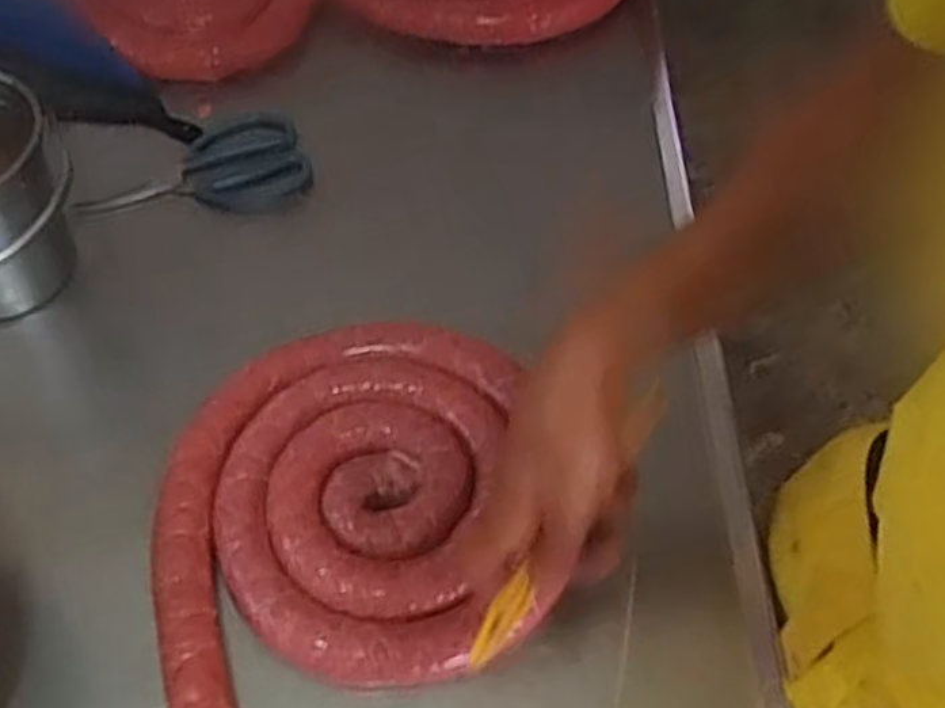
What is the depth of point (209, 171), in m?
0.808
